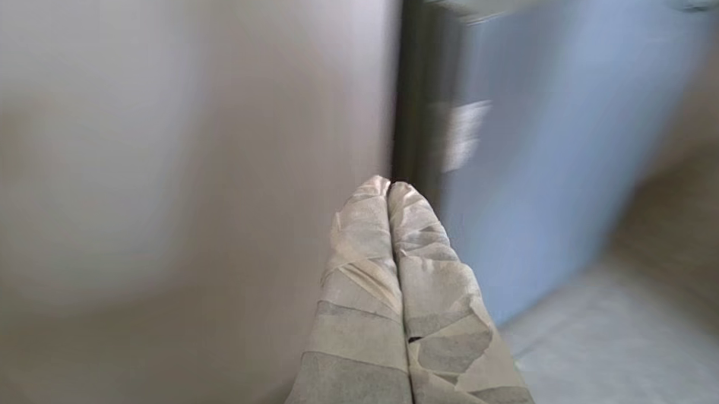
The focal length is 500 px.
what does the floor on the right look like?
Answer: pale grey and blurry
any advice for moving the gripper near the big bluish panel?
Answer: go slowly so the fingers don't bump or scrape it.
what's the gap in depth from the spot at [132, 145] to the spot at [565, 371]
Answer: 63.6 centimetres
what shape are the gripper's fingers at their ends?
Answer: tapered with rounded tips
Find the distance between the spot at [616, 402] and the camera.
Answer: 103.7 centimetres
